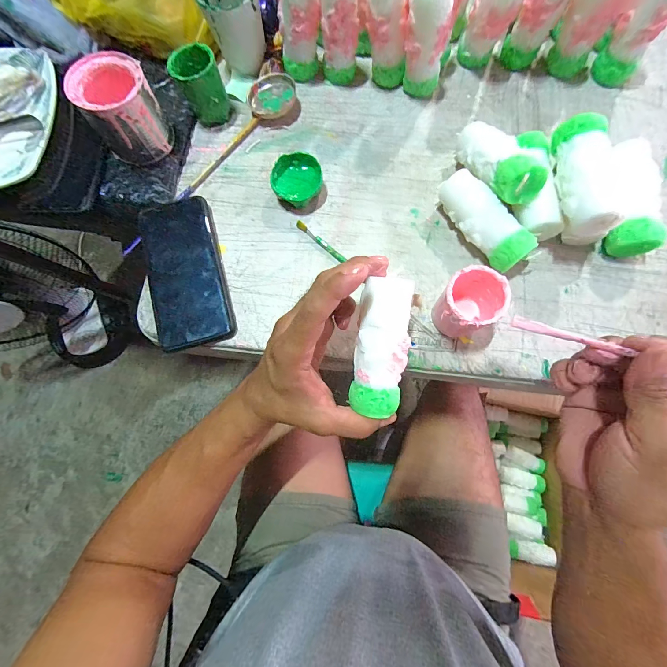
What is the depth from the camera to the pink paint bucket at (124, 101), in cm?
34.4
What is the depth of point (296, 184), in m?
0.341
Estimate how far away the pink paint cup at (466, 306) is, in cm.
29.6
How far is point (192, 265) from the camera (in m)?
0.334
